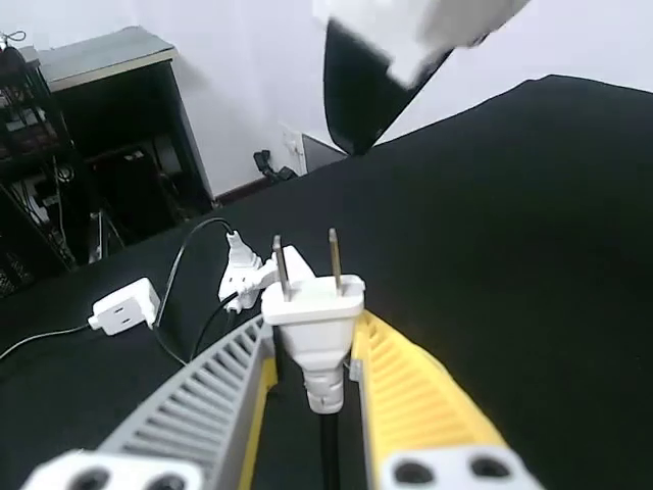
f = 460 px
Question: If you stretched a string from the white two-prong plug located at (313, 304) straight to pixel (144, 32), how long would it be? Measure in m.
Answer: 1.694

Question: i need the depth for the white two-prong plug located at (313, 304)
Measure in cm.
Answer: 12.0

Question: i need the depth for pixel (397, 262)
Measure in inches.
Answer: 16.4

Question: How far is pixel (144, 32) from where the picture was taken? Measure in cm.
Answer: 155.2

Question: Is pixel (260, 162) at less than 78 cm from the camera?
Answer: Nope.

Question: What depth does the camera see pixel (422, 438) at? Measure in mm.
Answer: 84

